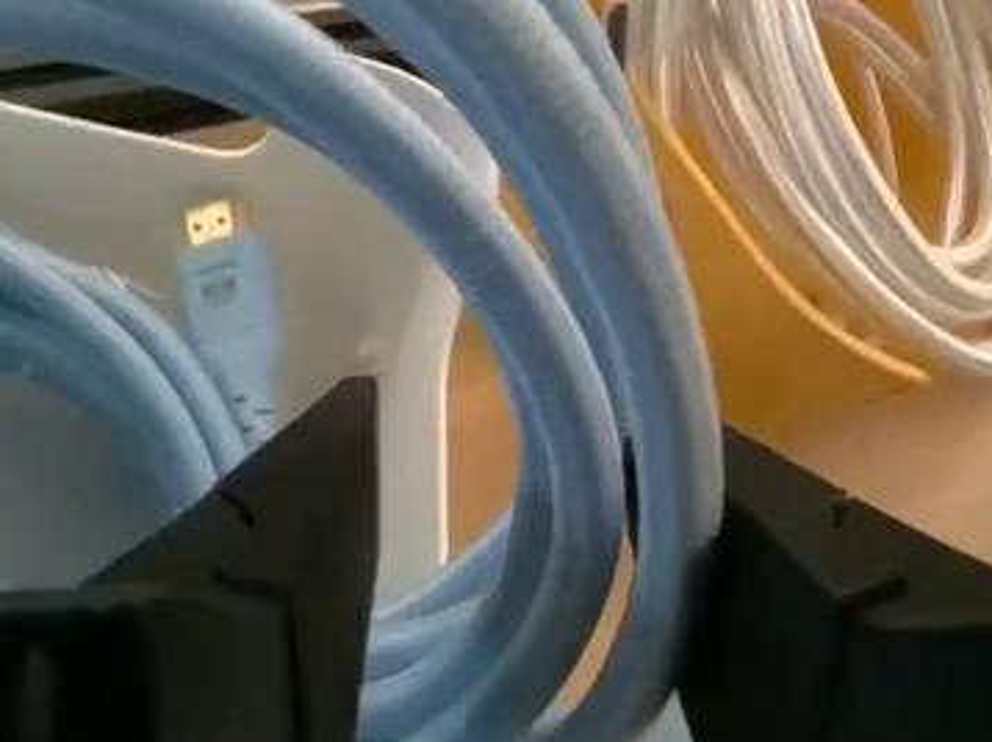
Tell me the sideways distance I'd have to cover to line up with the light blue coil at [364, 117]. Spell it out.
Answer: Left fifteen millimetres
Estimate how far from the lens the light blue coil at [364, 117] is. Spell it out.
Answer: Sixty-nine millimetres
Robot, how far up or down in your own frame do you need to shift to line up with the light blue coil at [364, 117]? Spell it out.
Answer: Up forty-two millimetres
